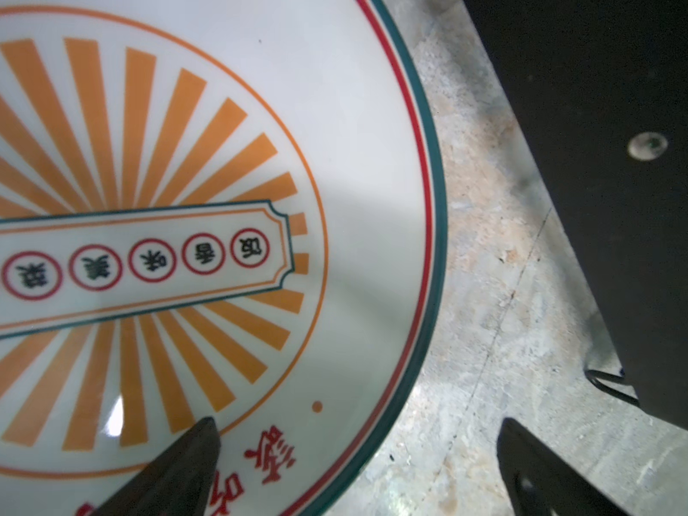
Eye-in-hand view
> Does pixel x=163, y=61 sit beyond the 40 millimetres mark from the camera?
yes
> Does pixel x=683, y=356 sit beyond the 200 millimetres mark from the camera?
no
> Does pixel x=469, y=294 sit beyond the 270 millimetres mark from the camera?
no
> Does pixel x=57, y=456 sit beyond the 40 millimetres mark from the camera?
yes
